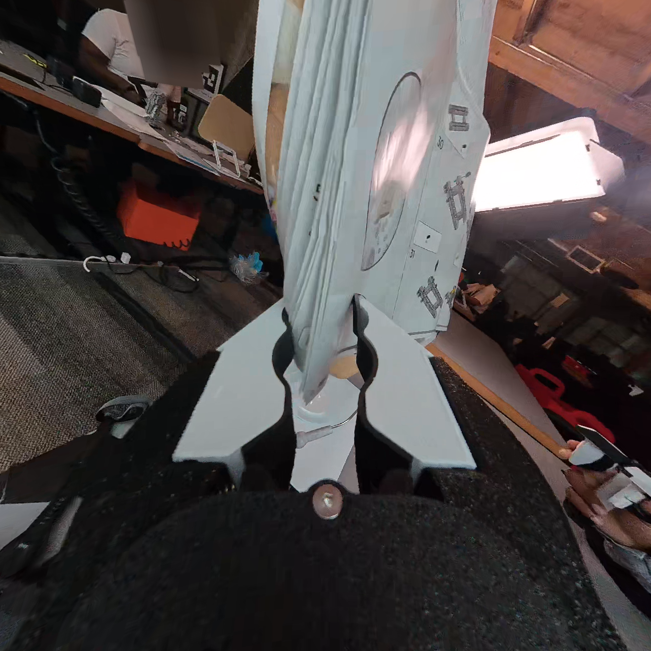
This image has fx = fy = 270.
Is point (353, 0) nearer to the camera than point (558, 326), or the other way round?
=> point (353, 0)
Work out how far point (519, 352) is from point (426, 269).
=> 455.7 centimeters
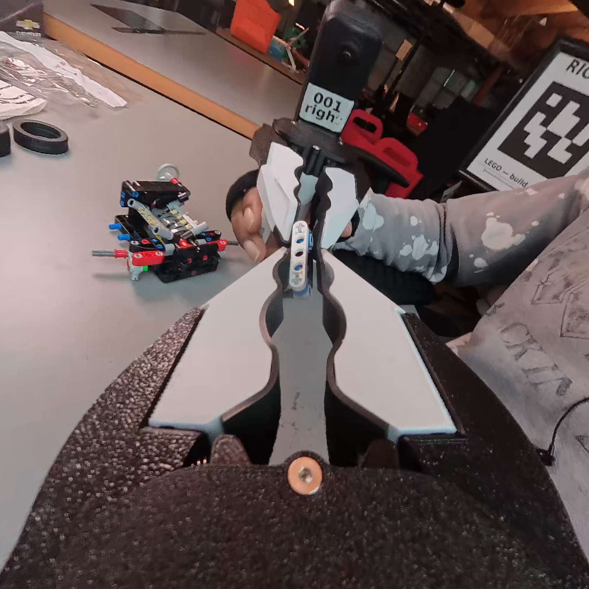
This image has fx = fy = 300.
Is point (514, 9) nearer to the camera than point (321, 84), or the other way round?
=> point (321, 84)
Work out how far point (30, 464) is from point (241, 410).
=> 14.8 centimeters
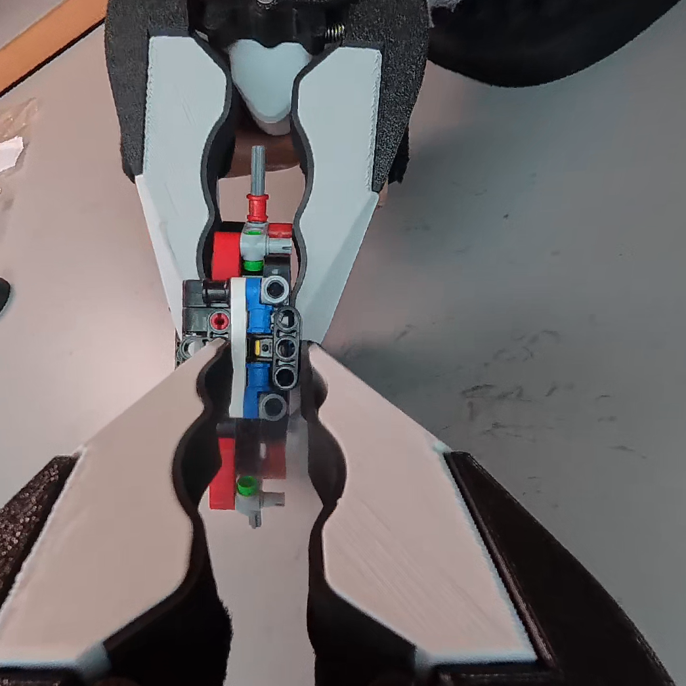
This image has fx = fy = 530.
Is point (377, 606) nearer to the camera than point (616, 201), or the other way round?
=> point (377, 606)
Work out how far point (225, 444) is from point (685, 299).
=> 16.8 centimeters
